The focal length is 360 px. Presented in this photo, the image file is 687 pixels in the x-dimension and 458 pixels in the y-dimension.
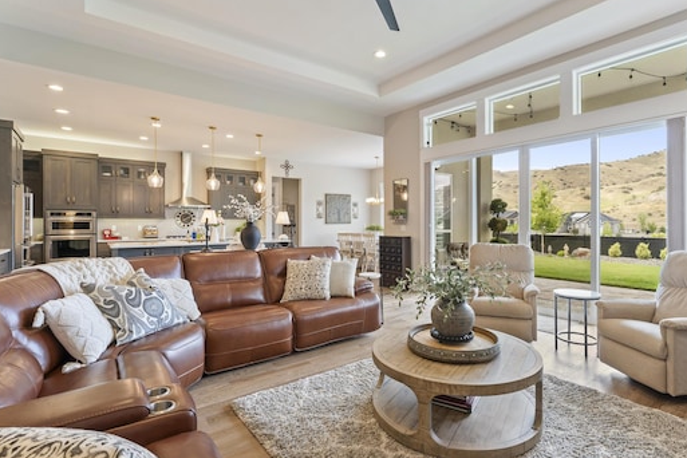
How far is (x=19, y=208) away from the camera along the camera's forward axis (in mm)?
5384

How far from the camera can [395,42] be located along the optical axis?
4.41 metres

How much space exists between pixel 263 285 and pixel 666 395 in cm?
352

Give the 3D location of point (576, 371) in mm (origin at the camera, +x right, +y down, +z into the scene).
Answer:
(1956, 1194, 2839)

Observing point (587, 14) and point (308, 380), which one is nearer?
point (308, 380)

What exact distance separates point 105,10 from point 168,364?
357 cm

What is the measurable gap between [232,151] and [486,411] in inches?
327

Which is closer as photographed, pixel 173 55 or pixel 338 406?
pixel 338 406

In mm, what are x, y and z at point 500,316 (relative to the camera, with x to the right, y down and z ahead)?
(1542, 858, 3383)

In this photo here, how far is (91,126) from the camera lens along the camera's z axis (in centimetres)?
685

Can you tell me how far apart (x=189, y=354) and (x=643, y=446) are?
2.88m

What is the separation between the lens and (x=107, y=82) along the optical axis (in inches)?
179

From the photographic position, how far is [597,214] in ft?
13.3

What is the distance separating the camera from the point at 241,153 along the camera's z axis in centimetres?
920

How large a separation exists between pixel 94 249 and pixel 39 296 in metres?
6.43

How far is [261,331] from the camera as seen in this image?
3.18 meters

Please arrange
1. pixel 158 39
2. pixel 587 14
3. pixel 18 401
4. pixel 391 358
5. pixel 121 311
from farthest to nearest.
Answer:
pixel 158 39, pixel 587 14, pixel 121 311, pixel 391 358, pixel 18 401

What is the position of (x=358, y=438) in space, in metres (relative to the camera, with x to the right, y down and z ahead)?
(0.09, 1.20, 2.06)

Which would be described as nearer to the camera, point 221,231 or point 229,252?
point 229,252

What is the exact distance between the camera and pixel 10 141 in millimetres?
4922

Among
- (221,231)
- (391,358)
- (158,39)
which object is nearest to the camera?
(391,358)

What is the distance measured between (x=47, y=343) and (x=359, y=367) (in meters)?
2.07

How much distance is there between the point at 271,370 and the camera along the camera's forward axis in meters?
3.12
